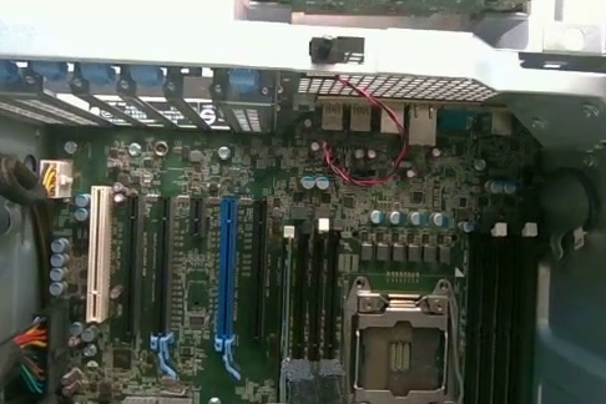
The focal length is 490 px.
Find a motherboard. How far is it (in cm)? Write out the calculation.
Location: (218, 261)
Edges: (55, 297), (467, 274)
Size in the image = sqrt((467 - 55)^2 + (297 - 274)^2) = 413 px
True size ≈ 27.5 cm
Depth = focal length * true size / size in the image = 490 * 27.5 / 413 = 32.6 cm
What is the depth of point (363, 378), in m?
0.325
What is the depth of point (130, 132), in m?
0.326
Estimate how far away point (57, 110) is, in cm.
26.0
